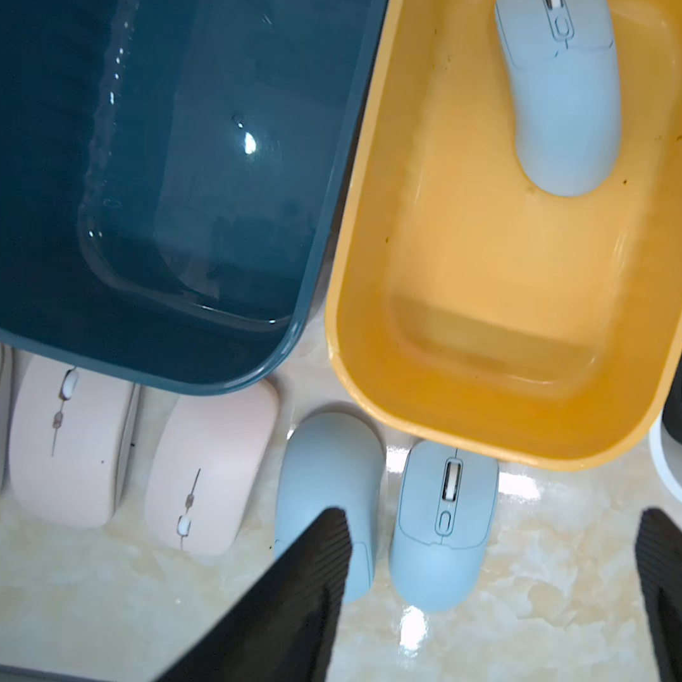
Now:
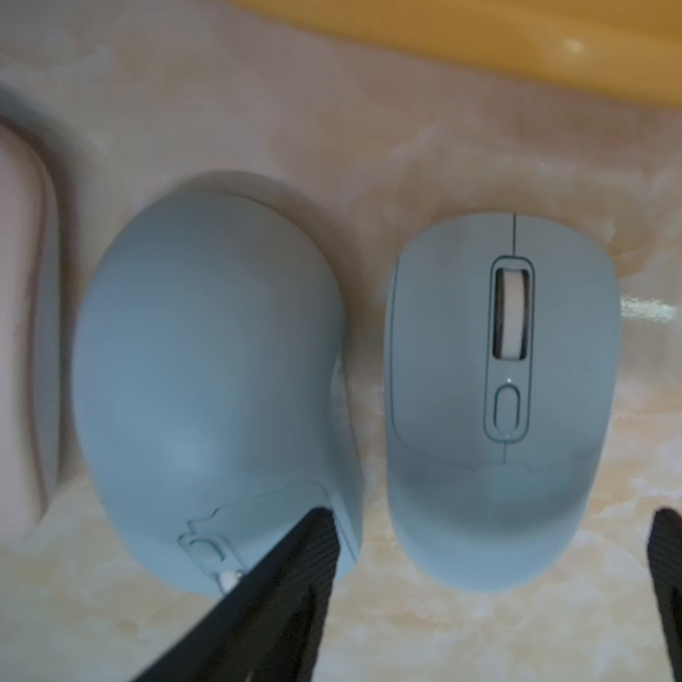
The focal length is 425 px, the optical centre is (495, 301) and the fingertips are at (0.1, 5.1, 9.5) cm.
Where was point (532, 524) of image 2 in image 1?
[450, 575]
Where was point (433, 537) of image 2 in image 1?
[407, 579]
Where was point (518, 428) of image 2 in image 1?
[448, 530]
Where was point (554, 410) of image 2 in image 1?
[464, 524]
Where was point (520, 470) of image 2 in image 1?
[447, 548]
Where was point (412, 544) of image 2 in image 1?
[396, 583]
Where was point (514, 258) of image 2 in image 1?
[455, 458]
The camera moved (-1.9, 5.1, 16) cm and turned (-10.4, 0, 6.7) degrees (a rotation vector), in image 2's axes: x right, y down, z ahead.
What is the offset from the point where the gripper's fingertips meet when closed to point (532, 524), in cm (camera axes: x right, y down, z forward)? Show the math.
Same point in image 1: (450, 575)
Lens distortion: small
With the camera's turn undone = (450, 575) rotated by (10.4, 0, -6.7) degrees = (479, 479)
Shift in x = 479 - 532 = -53 px
Pixels from centre = 479 - 495 = -16 px
Depth = (focal length * move right - pixels from centre * move ahead) / shift = (425 * (-1.9) - (-16) * 16) / (-53) = (-807.5 - (-256)) / (-53) = -551.5 / (-53) = 10.4 cm
Right of the camera ≈ 0.9 cm
Down from the camera ≈ 5.1 cm
From the fingertips = (right, down, depth) - fingertips = (0.9, 5.1, 10.4) - (0.1, 5.1, 9.5) = (0.8, 0.0, 0.9) cm
Is that point where the fingertips would close? maybe
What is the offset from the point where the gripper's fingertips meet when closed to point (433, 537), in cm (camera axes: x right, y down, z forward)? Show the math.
Same point in image 1: (407, 579)
Lens distortion: small, but non-square pixels can throw off triangulation
Depth ≈ 10.4 cm
Right of the camera ≈ -1.5 cm
Down from the camera ≈ 5.4 cm
From the fingertips = (right, down, depth) - fingertips = (-1.5, 5.4, 10.4) - (0.1, 5.1, 9.5) = (-1.6, 0.3, 0.9) cm
Is that point where the fingertips would close? maybe
